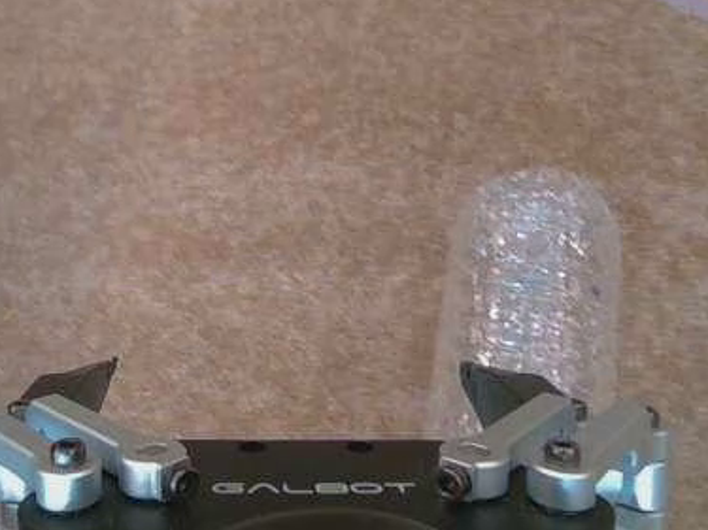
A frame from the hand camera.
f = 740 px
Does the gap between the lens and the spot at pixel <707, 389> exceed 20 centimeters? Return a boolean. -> True
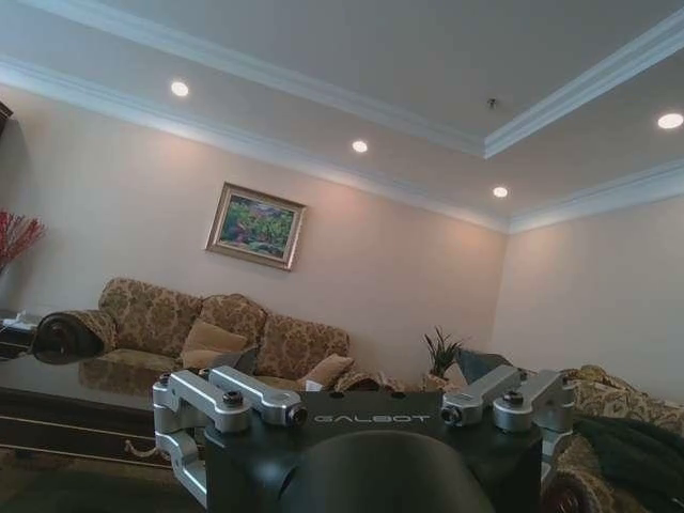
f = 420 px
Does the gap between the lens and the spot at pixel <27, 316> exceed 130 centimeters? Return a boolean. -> True
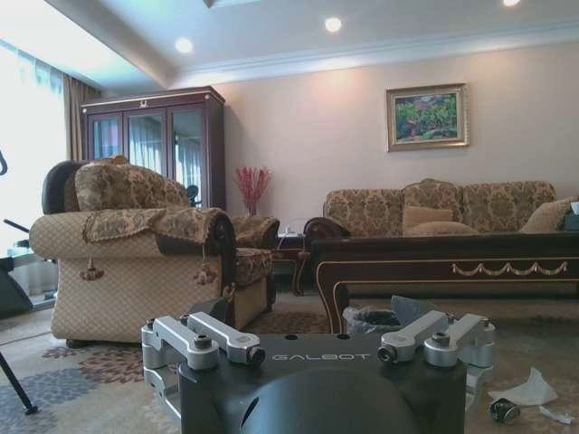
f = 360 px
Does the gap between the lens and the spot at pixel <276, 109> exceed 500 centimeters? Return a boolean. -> False
